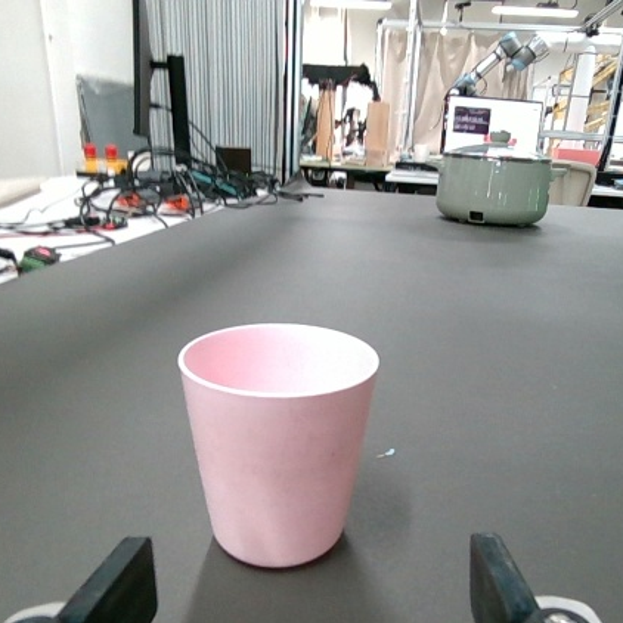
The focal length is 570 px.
In the gripper's frame, the pink cup sits relative to its pointing line, up or down, at 1.0 inches up.
The fingertips would come level with the pink cup after a forward move of 1.6 inches.
The side-to-side move that centers the gripper on the pink cup is 0.4 inches to the left.
